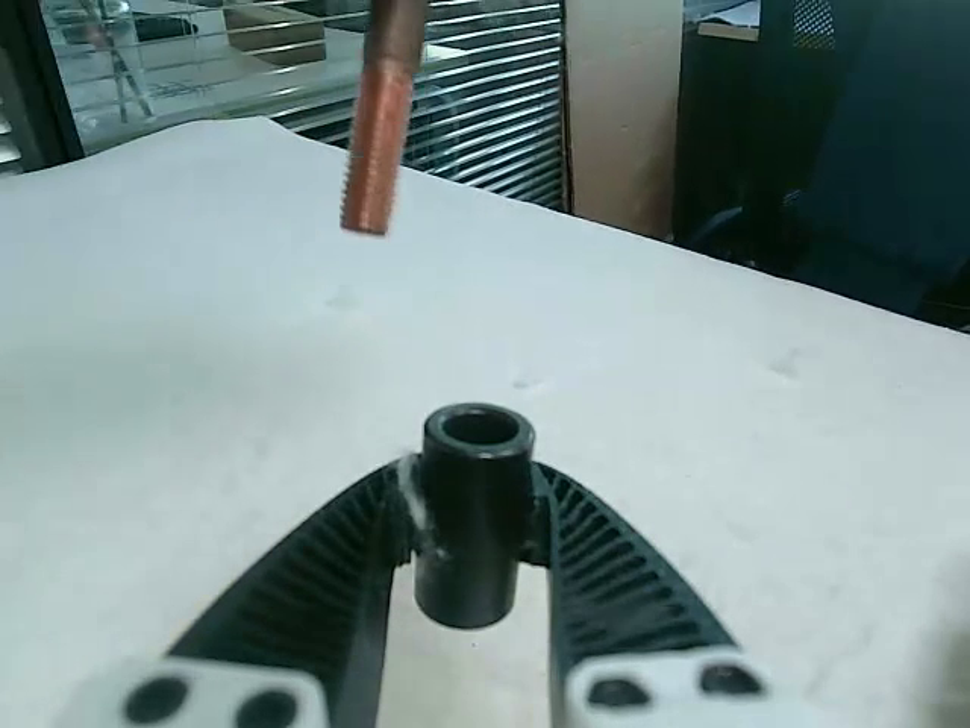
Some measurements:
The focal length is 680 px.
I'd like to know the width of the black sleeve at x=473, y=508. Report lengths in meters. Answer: roughly 0.023 m
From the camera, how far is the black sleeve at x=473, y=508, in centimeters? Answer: roughly 12.2 cm
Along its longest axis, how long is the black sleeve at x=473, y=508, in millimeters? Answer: roughly 43 mm
